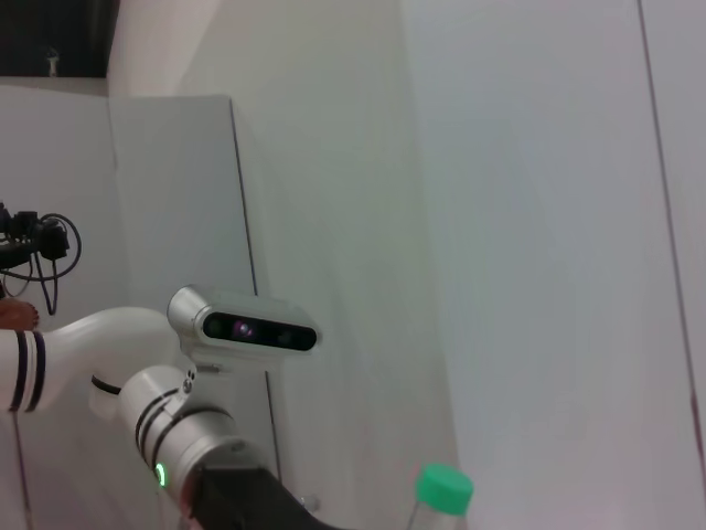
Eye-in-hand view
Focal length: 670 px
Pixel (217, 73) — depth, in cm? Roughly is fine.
226cm
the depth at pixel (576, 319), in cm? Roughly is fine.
67cm
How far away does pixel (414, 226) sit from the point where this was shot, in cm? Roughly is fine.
126cm
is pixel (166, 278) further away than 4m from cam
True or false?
False
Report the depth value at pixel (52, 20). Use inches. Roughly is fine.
159in
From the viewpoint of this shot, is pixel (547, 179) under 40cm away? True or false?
False
